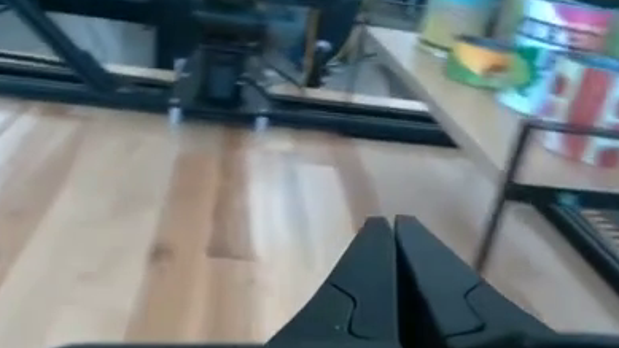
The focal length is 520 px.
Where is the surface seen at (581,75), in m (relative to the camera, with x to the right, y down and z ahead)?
(0.168, -0.061, 0.303)

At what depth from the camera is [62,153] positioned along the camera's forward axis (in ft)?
1.735

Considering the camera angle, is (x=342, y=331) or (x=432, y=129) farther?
(x=432, y=129)

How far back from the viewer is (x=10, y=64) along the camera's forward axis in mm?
665

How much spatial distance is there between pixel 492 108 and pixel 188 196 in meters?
0.287

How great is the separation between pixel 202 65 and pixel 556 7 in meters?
0.423

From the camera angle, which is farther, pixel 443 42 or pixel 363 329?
pixel 443 42

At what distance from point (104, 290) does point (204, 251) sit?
0.269 feet

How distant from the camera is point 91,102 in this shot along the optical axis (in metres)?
0.640

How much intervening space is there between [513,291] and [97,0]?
912mm

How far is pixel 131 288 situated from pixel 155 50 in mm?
795

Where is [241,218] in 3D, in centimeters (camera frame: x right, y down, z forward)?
(-6.2, 4.0, 47.2)

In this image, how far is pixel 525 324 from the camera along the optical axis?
0.060 metres

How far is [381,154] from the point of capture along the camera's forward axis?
0.647m

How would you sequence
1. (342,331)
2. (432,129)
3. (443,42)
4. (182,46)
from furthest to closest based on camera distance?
(182,46), (432,129), (443,42), (342,331)

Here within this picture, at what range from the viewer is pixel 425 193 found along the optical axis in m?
0.573

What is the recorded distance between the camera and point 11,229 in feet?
1.342

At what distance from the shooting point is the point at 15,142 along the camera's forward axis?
0.533 metres

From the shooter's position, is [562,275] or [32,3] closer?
[562,275]

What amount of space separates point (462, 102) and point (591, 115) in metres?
0.112

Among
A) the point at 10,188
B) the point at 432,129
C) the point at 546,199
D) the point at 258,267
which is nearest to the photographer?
the point at 546,199

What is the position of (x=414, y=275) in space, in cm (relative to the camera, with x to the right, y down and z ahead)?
(1.6, 1.5, 7.7)

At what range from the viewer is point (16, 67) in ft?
2.164
